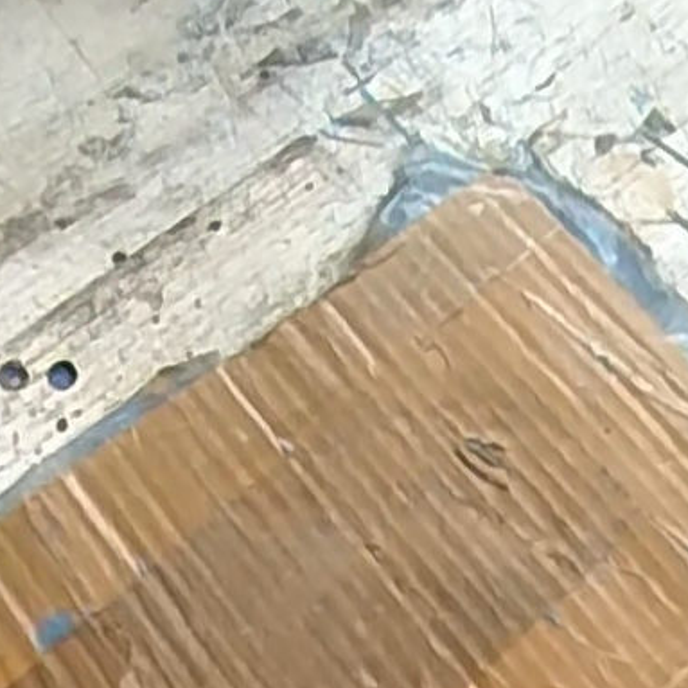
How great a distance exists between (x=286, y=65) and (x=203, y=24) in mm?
33

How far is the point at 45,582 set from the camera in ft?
1.064

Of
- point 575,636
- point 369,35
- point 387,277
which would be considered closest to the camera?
point 575,636

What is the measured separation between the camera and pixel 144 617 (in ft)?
1.058

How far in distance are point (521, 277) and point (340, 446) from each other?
0.255ft

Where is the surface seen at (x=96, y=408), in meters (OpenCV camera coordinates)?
(-0.072, 0.018, 0.347)

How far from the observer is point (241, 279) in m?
0.364

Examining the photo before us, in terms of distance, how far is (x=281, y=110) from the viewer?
1.271ft

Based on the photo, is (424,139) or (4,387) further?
(424,139)

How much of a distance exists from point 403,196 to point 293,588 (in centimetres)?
12.7

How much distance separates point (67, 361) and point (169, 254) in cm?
4.6

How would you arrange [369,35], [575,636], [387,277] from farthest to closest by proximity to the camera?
[369,35] → [387,277] → [575,636]

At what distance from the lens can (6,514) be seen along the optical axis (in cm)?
33.1

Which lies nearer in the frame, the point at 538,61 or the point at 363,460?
the point at 363,460

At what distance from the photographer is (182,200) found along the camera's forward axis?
0.373 m

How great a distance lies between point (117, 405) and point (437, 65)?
160 mm

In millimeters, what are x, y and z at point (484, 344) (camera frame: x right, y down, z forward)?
(42, 0, 351)

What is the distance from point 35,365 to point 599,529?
17.1cm

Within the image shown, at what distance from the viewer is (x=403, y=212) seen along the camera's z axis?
369 millimetres

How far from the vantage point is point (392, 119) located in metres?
0.390

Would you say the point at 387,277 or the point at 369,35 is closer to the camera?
the point at 387,277

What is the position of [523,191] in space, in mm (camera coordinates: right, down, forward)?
(59, -50, 374)

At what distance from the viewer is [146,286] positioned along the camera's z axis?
362 millimetres
